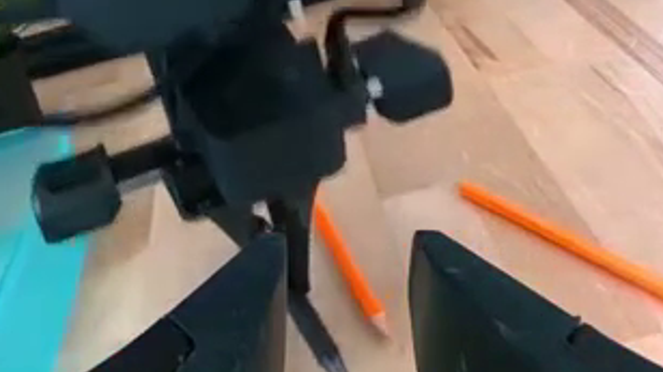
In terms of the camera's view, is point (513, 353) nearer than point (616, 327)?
Yes

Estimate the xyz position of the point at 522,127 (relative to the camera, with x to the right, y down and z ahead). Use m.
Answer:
(0.115, -0.036, 0.430)

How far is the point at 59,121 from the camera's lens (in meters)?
0.567

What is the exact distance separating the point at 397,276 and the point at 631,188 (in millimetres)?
131

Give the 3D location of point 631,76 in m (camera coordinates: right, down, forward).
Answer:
(0.189, -0.070, 0.449)

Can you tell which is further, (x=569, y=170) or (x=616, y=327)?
(x=569, y=170)

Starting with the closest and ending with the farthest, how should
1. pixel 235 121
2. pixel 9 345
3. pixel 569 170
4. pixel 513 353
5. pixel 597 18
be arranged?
pixel 513 353 → pixel 235 121 → pixel 9 345 → pixel 569 170 → pixel 597 18

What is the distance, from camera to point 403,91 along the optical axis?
0.986ft

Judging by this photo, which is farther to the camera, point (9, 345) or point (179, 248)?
point (179, 248)

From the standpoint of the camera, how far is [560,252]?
0.347m

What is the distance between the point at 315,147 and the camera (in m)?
0.246

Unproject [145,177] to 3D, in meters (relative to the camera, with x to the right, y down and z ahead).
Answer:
(-0.077, -0.004, 0.283)

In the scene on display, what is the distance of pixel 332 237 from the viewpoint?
15.08 inches

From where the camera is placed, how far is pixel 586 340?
0.072 m

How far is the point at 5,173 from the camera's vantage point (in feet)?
1.403

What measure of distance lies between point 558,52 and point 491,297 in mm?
444

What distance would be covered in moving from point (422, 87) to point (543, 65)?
0.210m

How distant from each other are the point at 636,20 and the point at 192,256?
1.154 feet

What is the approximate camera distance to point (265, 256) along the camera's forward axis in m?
0.095

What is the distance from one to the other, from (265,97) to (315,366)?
143 millimetres

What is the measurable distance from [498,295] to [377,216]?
1.026 feet

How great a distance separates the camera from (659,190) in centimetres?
36.5

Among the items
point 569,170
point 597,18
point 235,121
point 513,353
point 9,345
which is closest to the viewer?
point 513,353
